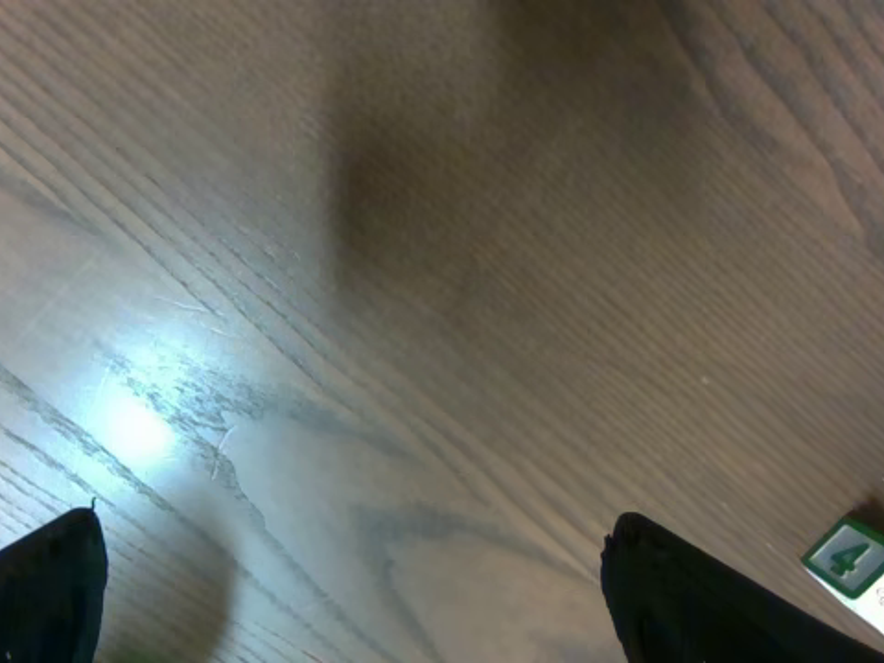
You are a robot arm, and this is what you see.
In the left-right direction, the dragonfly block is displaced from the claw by 21.0 centimeters to the right.
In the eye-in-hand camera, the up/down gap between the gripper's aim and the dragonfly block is 12.2 centimeters down.
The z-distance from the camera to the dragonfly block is 24.0 centimeters.
